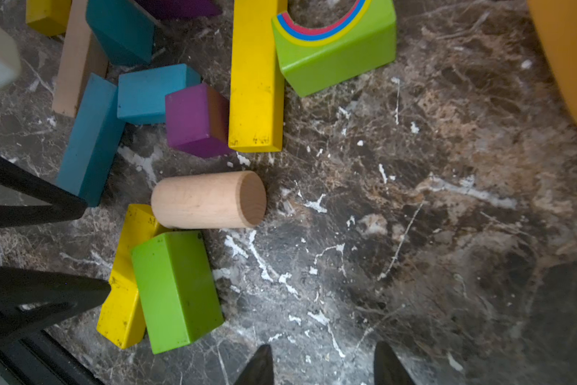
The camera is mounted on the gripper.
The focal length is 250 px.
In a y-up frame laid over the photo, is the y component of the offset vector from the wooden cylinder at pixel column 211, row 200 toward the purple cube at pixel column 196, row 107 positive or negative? Positive.
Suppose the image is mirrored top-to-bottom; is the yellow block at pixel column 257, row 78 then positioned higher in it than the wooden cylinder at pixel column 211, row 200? No.
